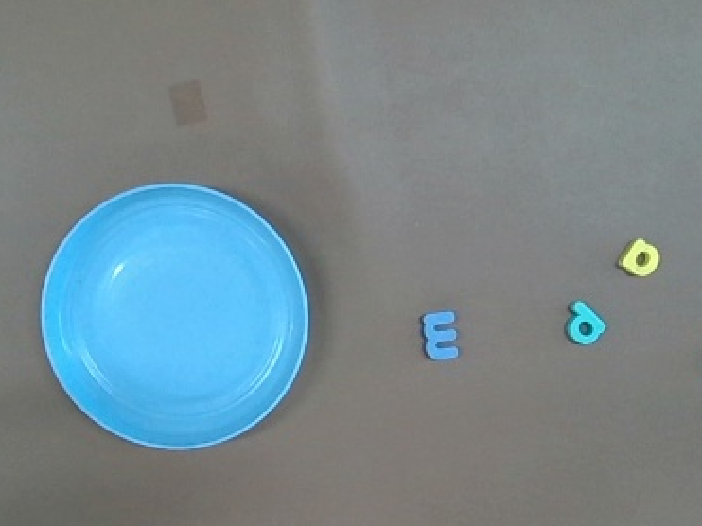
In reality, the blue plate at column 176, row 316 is 198 mm wide.
